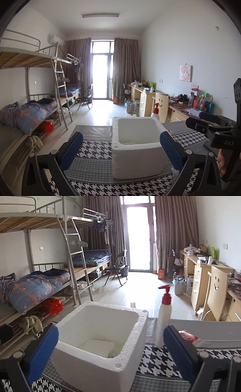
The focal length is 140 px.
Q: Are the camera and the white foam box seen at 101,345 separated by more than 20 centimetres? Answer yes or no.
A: Yes.
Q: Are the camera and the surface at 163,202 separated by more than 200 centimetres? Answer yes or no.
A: Yes.
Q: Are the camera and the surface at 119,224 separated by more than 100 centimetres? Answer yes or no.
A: Yes.
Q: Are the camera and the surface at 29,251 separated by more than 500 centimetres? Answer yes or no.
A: No.
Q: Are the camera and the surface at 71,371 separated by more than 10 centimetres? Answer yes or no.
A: Yes.
